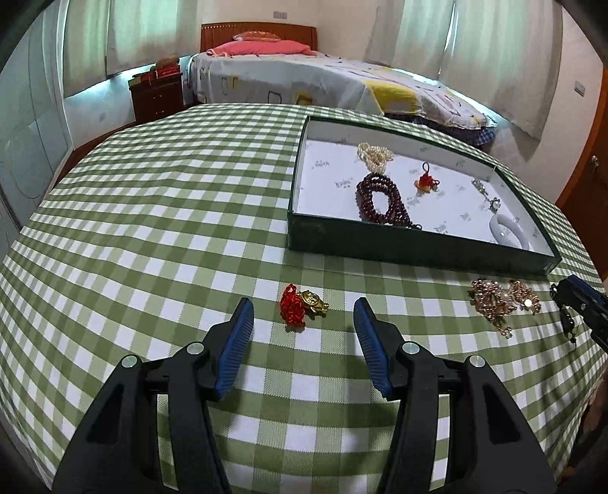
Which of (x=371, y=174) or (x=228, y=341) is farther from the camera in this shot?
(x=371, y=174)

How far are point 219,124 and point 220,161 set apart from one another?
138 millimetres

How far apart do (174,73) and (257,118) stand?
1804 millimetres

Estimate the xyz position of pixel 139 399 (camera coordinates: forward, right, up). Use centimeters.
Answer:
(4.8, -5.2, -4.9)

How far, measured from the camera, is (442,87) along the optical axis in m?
1.245

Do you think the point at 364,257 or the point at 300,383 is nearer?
the point at 300,383

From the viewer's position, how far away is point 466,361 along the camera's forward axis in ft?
0.205

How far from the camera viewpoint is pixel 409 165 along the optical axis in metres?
0.283

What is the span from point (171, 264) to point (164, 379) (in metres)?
0.104

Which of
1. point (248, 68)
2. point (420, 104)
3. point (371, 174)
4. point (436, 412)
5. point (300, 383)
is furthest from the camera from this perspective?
point (248, 68)

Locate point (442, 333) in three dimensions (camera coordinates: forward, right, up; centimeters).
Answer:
(13.1, 9.3, -6.0)

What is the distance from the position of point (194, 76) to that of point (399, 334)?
2192 mm

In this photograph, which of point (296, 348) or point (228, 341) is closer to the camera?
point (228, 341)

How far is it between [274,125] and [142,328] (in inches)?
13.05

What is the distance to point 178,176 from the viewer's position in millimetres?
221

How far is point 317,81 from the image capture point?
0.559m

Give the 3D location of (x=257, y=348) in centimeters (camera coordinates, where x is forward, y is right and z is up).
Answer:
(11.9, -2.6, -5.7)

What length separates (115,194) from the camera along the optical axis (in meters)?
0.197

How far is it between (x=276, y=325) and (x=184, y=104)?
2.345 metres

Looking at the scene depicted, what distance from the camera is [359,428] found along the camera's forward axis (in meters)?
0.091

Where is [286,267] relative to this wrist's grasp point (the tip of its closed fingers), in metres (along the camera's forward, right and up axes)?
(0.027, -0.012, 0.020)

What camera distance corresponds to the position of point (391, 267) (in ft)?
0.545

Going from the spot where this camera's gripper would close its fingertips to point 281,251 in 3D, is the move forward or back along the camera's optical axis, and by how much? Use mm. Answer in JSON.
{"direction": "forward", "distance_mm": 36}

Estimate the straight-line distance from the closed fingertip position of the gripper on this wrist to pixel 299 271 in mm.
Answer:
31

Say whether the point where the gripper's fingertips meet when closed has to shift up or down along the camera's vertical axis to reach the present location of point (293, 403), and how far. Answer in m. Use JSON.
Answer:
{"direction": "down", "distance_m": 0.046}

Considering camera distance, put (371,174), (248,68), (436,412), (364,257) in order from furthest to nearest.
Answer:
(248,68)
(371,174)
(364,257)
(436,412)

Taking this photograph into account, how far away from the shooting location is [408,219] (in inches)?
7.71
